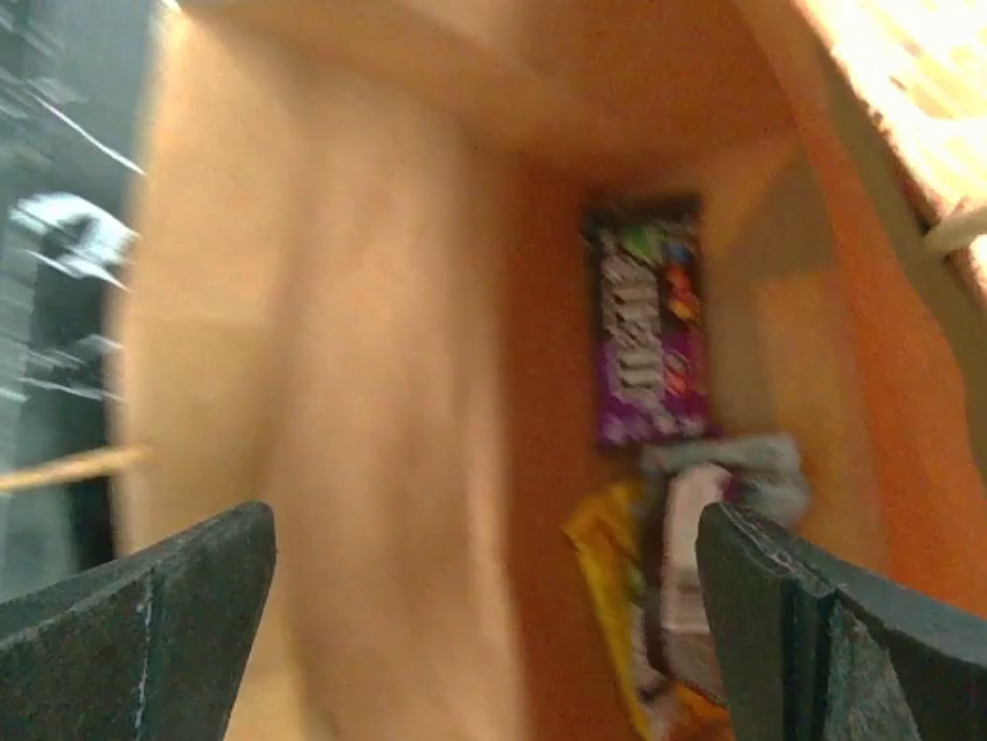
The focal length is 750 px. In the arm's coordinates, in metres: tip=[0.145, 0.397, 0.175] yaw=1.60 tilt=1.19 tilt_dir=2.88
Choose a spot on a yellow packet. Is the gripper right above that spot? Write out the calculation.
Yellow packet: pixel (666, 711)
Spot straight below the gripper: (243, 549)
Offset right in the image ≈ 0.199 m
Offset up in the image ≈ -0.072 m
Image right, in the arm's axes = (cos(yaw), sin(yaw)) = (cos(1.60), sin(1.60)) = (-0.029, 1.000)
Image up, in the arm's axes = (-sin(yaw), cos(yaw)) = (-1.000, -0.029)
Move = offset right × image right + offset up × image up = 0.199 × (-0.029, 1.000) + (-0.072) × (-1.000, -0.029) = (0.066, 0.201) m
New position = tip + move = (0.145, 0.397) + (0.066, 0.201) = (0.211, 0.598) m
Length of the move = √(0.066² + 0.201²) = 0.212 m
Lined up (within 0.02 m)? 0.212 ≥ 0.02, so no
